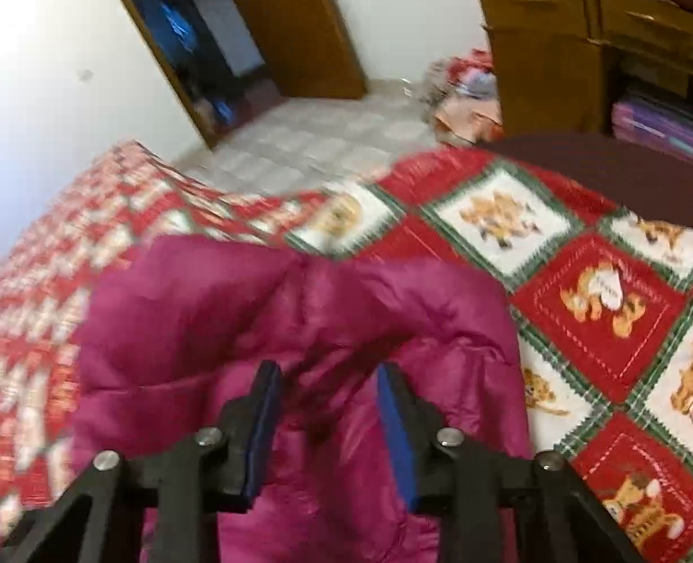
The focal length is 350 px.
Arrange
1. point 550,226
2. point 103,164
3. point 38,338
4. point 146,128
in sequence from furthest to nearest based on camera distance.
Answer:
point 146,128 > point 103,164 > point 38,338 > point 550,226

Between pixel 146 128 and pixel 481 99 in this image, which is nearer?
pixel 481 99

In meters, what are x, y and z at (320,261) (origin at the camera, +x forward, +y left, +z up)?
(0.162, 0.012, 0.009)

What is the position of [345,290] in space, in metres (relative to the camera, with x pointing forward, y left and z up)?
(0.155, 0.000, -0.004)

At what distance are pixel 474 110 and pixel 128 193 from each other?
45.42 inches

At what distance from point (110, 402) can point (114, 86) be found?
2.37m

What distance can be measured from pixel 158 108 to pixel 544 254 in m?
2.44

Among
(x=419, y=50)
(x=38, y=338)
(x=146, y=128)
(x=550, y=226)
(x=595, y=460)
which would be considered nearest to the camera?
(x=595, y=460)

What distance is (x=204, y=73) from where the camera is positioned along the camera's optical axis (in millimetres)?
3211

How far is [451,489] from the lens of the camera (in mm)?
62

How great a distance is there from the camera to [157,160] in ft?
2.50

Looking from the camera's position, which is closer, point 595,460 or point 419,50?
point 595,460

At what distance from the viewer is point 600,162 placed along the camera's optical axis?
0.779 feet

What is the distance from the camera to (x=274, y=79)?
2465 millimetres

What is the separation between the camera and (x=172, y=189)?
0.53 meters

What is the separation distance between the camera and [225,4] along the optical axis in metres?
2.92

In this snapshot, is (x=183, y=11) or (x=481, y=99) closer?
(x=481, y=99)

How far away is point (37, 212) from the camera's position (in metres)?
1.53

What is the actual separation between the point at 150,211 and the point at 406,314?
1.636 feet

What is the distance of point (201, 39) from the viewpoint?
2982mm

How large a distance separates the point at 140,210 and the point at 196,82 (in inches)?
144.96

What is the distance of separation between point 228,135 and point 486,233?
2626 millimetres

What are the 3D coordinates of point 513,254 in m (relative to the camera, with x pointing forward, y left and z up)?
(0.218, -0.114, 0.018)
